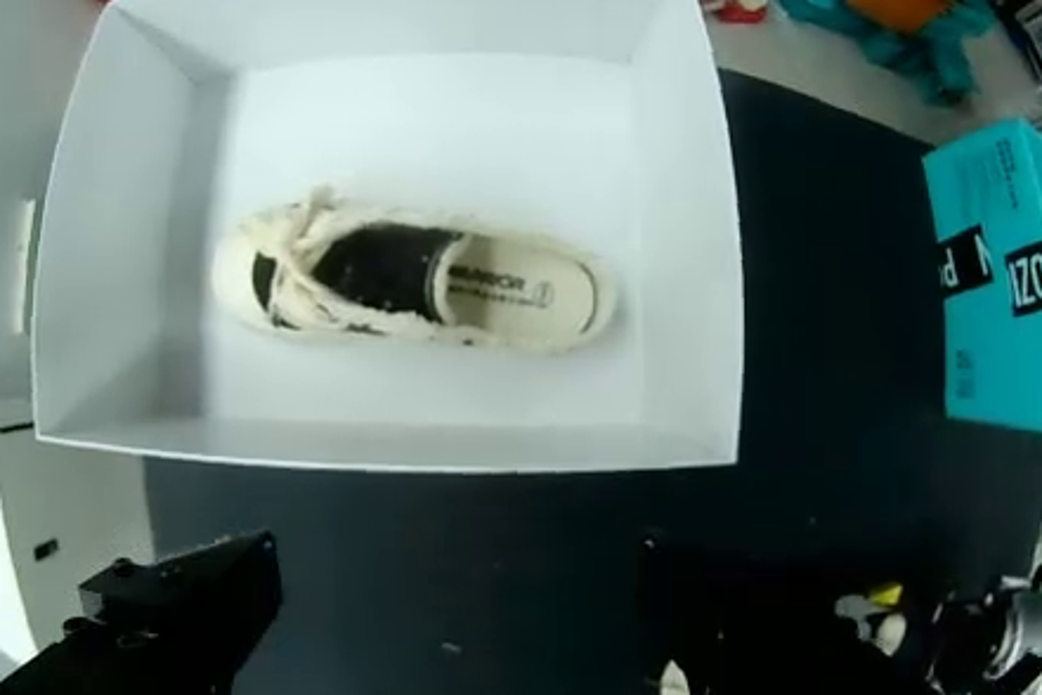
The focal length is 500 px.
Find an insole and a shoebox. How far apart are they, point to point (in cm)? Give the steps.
Insole: at (513, 289), depth ≈ 31.8 cm
Shoebox: at (539, 95), depth ≈ 33.7 cm
Gap in the image plane ≈ 15.9 cm
Depth gap = 33.7 - 31.8 = 1.9 cm
Straight-line distance = sqrt(gap in the image plane^2 + depth gap^2) = sqrt(15.9^2 + 1.9^2) = 16.0 cm
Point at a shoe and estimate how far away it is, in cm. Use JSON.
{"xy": [329, 265], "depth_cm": 28.9}
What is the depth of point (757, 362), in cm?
34.1
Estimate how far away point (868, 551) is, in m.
0.340
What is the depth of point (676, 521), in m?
0.344
